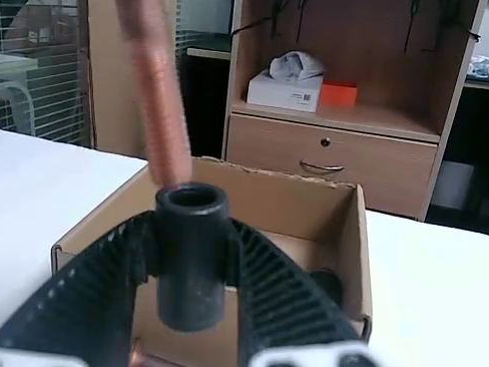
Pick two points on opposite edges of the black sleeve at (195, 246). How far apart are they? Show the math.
True size ≈ 4.1 cm
Edge pixels: (195, 182), (195, 332)
Size in the image = 332 − 182 = 150 px
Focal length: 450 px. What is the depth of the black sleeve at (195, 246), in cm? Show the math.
Distance = focal length × true size ÷ size in the image = 450 × 4.1 ÷ 150 = 12.3 cm
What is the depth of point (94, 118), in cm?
95.1
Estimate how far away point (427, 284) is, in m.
0.286
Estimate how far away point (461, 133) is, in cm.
124.3
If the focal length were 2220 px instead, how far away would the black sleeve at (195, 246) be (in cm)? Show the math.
Distance = focal length × true size ÷ size in the image = 2220 × 4.1 ÷ 150 = 60.7 cm
